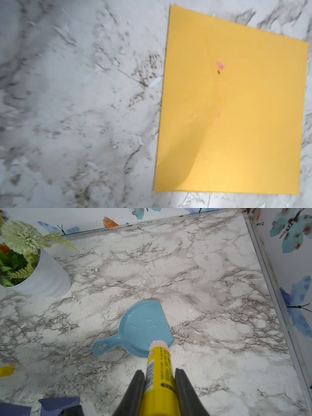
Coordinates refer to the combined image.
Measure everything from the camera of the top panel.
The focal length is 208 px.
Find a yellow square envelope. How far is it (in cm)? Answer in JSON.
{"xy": [232, 118], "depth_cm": 14.0}
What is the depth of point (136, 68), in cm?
12.4
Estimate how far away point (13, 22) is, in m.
0.107
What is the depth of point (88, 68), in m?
0.117
